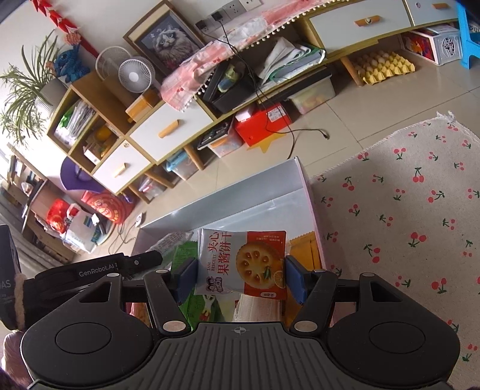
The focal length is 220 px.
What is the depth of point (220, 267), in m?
0.13
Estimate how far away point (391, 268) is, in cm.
14.2
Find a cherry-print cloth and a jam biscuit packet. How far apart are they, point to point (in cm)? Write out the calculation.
Cherry-print cloth: pixel (399, 210), depth ≈ 16.2 cm
Jam biscuit packet: pixel (242, 262), depth ≈ 13.0 cm
Offset across the image ≈ 14.1 cm
Depth offset = 16.2 - 13.0 = 3.2 cm
Distance = √(offset across the image² + depth offset²) = √(14.1² + 3.2²) = 14.5 cm
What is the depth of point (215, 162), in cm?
108.5
